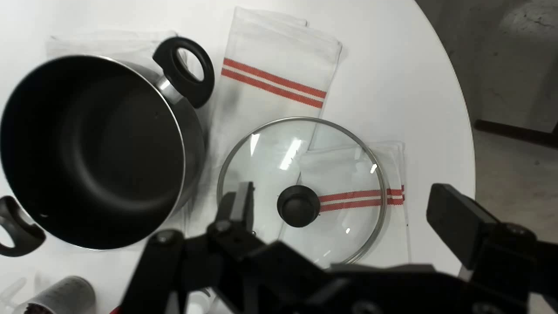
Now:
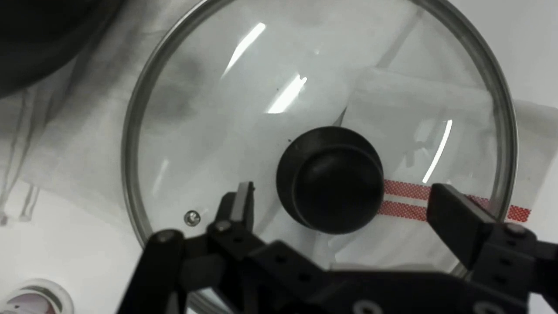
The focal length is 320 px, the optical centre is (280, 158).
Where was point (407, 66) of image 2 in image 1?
[320, 148]
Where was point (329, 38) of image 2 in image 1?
[283, 147]
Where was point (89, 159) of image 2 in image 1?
[207, 222]
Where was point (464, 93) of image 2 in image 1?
[349, 151]
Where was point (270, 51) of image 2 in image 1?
[261, 160]
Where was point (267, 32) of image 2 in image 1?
[258, 153]
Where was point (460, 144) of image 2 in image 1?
[355, 172]
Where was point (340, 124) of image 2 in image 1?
[299, 179]
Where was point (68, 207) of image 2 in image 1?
hidden
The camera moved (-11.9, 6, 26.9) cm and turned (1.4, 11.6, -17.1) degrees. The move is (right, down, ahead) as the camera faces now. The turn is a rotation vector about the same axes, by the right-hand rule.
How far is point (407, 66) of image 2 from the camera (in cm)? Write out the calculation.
Same point in image 1: (320, 148)
Lens distortion: small
With the camera's turn undone = (320, 148) rotated by (-1.4, -11.6, 17.1) degrees = (256, 158)
Shift in x = 256 − 407 = -151 px
Pixels from centre = 256 − 280 = -24 px
Depth = (focal length × move right − pixels from centre × move ahead) ÷ shift = (320 × (-11.9) − (-24) × 26.9) ÷ (-151) = (-3808 − (-645.6)) ÷ (-151) = -3162.4 ÷ (-151) = 20.9 cm
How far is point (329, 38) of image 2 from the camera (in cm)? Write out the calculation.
Same point in image 1: (283, 147)
Lens distortion: small
With the camera's turn undone = (283, 147) rotated by (-1.4, -11.6, 17.1) degrees = (220, 146)
Shift in x = 220 − 329 = -109 px
Pixels from centre = 220 − 280 = -60 px
Depth = (focal length × move right − pixels from centre × move ahead) ÷ shift = (320 × (-11.9) − (-60) × 26.9) ÷ (-109) = (-3808 − (-1614)) ÷ (-109) = -2194 ÷ (-109) = 20.1 cm
